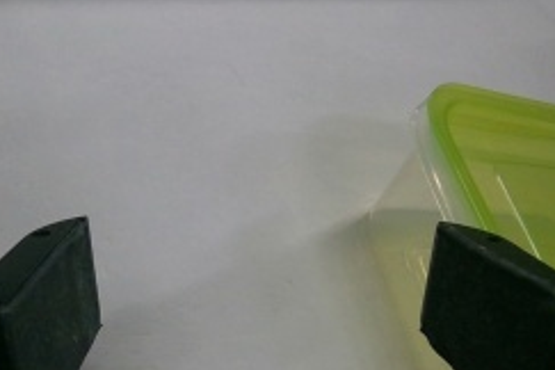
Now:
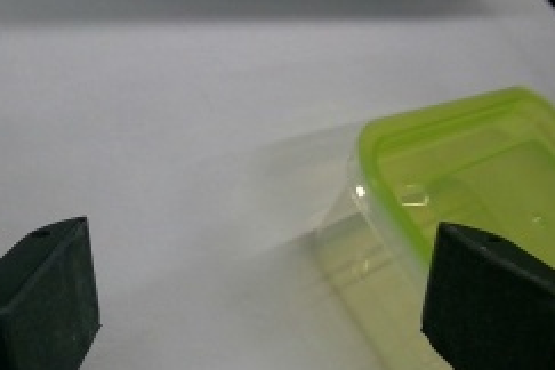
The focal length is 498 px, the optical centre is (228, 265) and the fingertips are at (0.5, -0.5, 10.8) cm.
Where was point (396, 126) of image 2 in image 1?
[471, 97]
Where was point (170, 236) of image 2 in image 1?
[207, 219]
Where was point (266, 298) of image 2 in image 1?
[316, 286]
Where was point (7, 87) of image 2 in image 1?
[27, 61]
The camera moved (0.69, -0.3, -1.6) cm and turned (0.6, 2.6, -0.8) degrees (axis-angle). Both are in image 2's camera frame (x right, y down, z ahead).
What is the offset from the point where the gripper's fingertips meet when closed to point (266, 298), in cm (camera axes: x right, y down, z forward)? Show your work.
Match in image 1: (316, 286)
Lens distortion: small
With the camera's turn undone = (316, 286) rotated by (-0.6, -2.6, 0.8) degrees = (293, 292)
Shift in x = 293 - 266 = 27 px
Pixels from centre = 293 - 228 = 65 px
Depth = (focal length * move right - pixels from centre * move ahead) / shift = (498 * 0.69 - 65 * (-1.6)) / 27 = (343.62 - (-104)) / 27 = 447.62 / 27 = 16.6 cm
Right of the camera = (x - centre x) * depth / focal length = (266 - 228) * 16.6 / 498 = 1.3 cm
Down from the camera = (y - centre y) * depth / focal length = (298 - 265) * 16.6 / 498 = 1.1 cm
Offset = (right, down, depth) - fingertips = (1.3, 1.1, 16.6) - (0.5, -0.5, 10.8) = (0.8, 1.6, 5.8) cm
Would the fingertips close on that exact spot? no
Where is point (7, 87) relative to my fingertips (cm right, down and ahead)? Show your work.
Match in image 1: (27, 61)
Lens distortion: small
With the camera's turn undone = (27, 61) rotated by (-0.6, -2.6, 0.8) degrees = (4, 60)
Shift in y = 60 - 87 = -27 px
Pixels from centre = 60 - 265 = -205 px
Depth = (focal length * move down - pixels from centre * move ahead) / shift = (498 * (-0.3) - (-205) * (-1.6)) / (-27) = (-149.4 - 328) / (-27) = -477.4 / (-27) = 17.7 cm
Right of the camera = (x - centre x) * depth / focal length = (7 - 228) * 17.7 / 498 = -7.9 cm
Down from the camera = (y - centre y) * depth / focal length = (87 - 265) * 17.7 / 498 = -6.3 cm
Offset = (right, down, depth) - fingertips = (-7.9, -6.3, 17.7) - (0.5, -0.5, 10.8) = (-8.4, -5.8, 6.9) cm
Would the fingertips close on that exact spot? no
